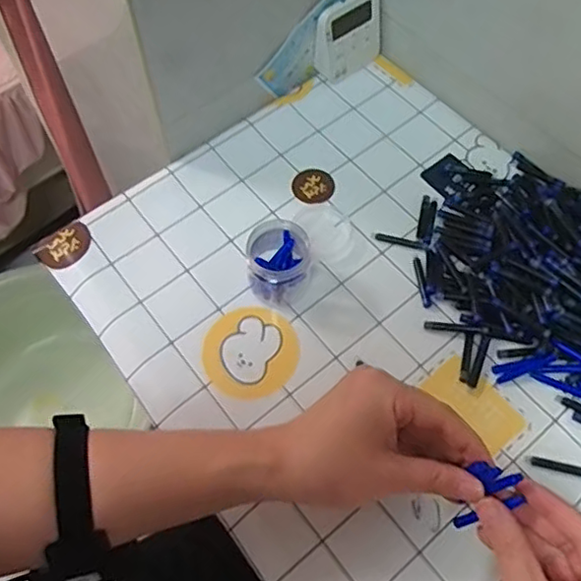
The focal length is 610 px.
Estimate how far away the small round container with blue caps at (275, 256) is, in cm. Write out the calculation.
Endpoints: (275, 218), (275, 305)
True size ≈ 7.2 cm
Size in the image = 305 - 218 = 87 px
Distance = focal length · true size / size in the image = 610 · 7.2 / 87 = 50.5 cm
